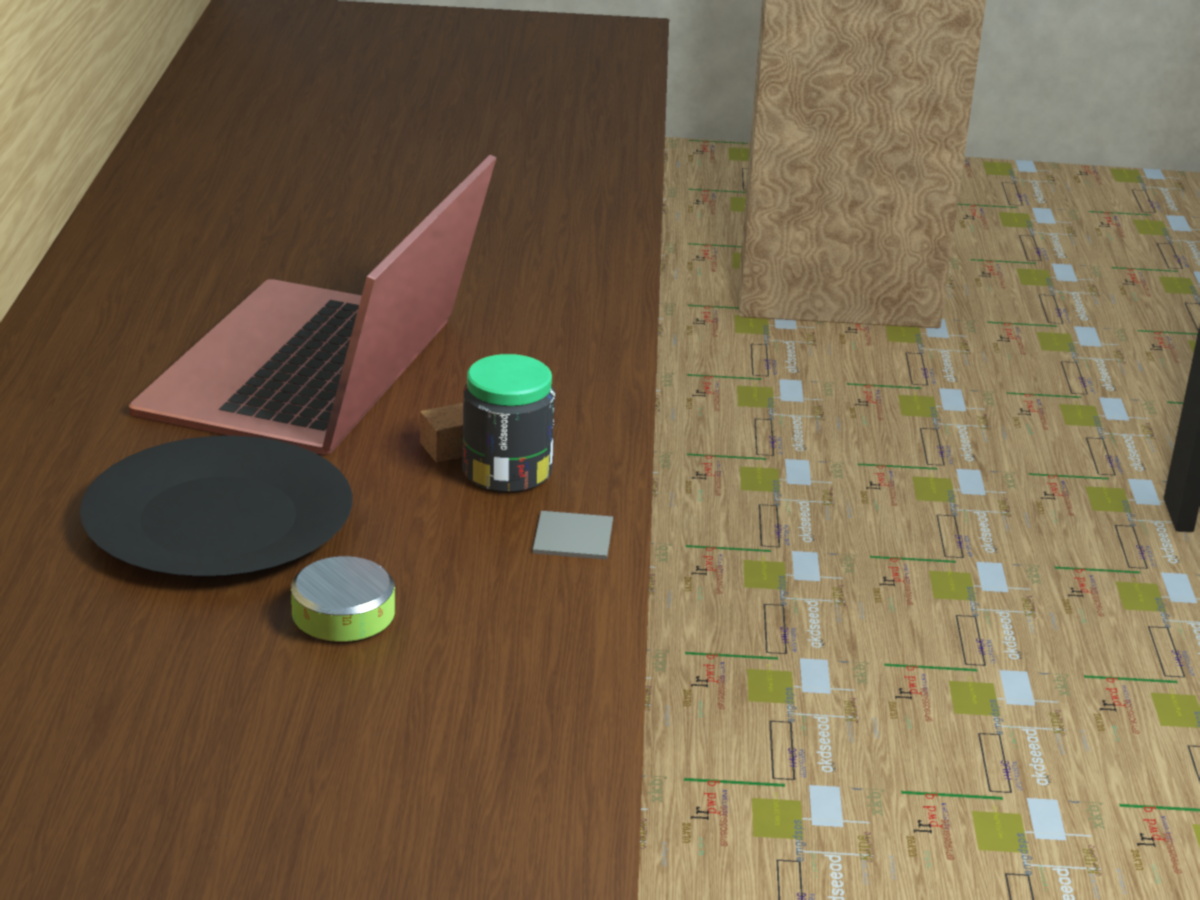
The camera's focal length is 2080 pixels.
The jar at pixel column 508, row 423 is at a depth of 1.89 m.
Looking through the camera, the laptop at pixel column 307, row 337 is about 2.16 m away.
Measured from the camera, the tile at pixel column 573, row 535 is 1.86 m away.
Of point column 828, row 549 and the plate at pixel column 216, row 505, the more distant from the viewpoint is point column 828, row 549.
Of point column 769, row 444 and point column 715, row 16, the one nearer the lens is point column 769, row 444.
